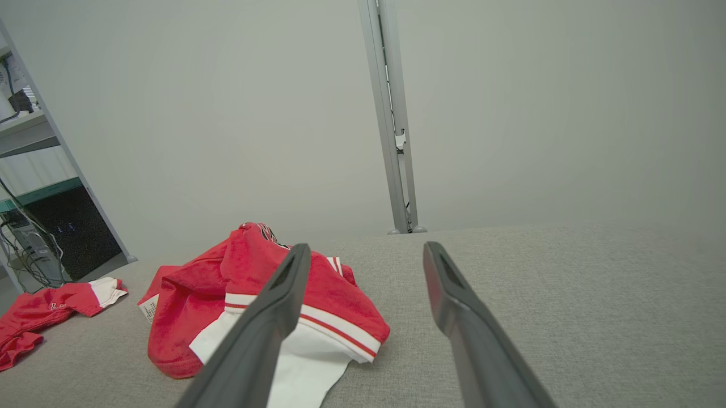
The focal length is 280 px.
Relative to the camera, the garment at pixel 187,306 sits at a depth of 29 cm.
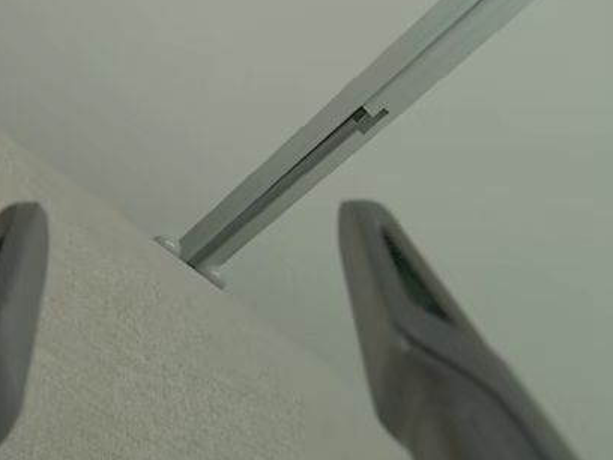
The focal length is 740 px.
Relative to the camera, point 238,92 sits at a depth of 74 cm.
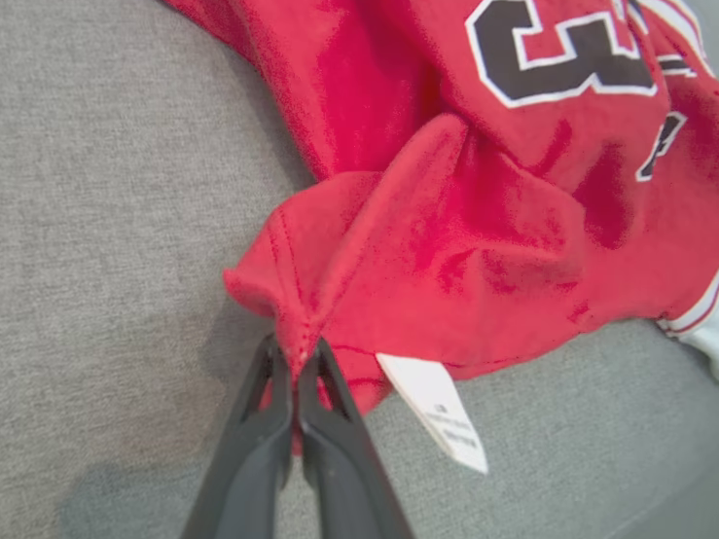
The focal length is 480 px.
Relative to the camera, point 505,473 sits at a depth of 20 cm.
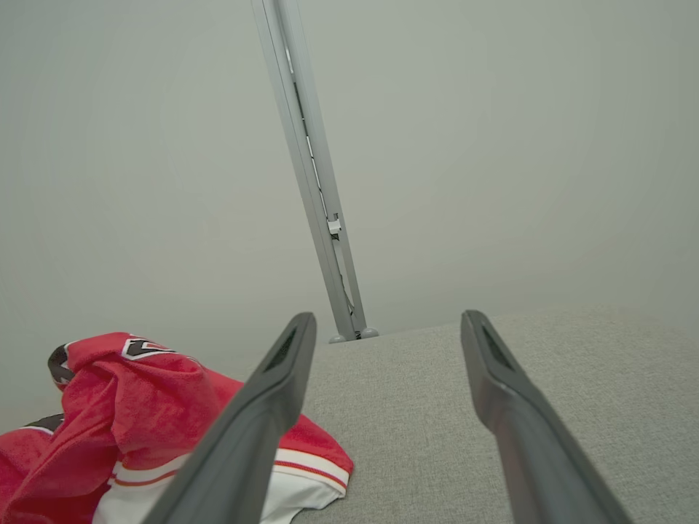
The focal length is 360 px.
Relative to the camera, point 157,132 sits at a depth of 71 cm.
